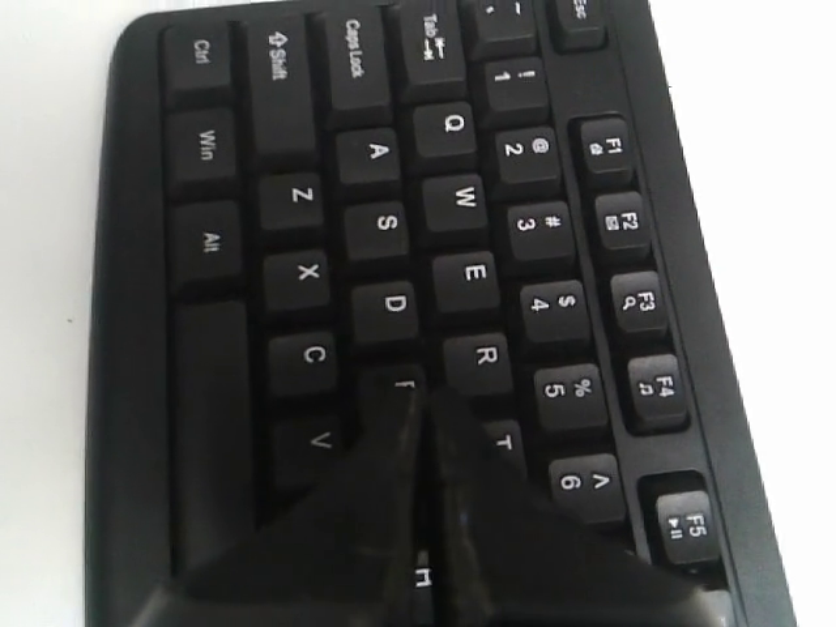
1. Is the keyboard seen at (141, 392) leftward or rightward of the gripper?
Left
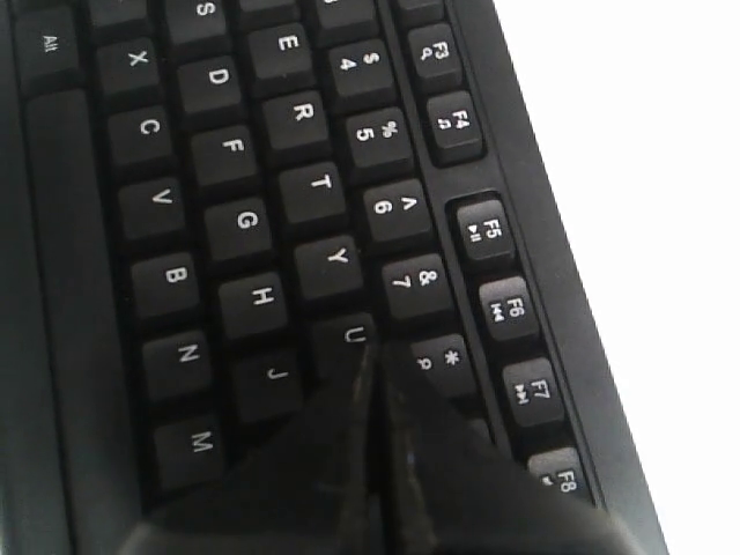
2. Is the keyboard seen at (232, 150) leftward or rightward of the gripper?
Left
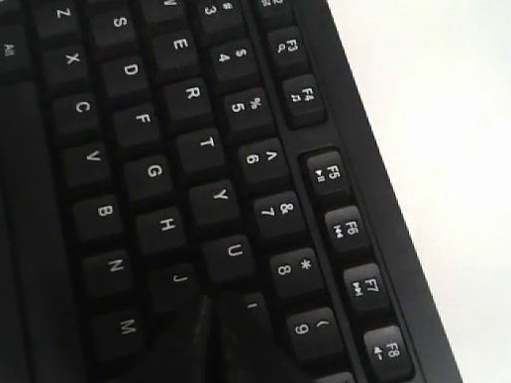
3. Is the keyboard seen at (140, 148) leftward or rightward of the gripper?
Left
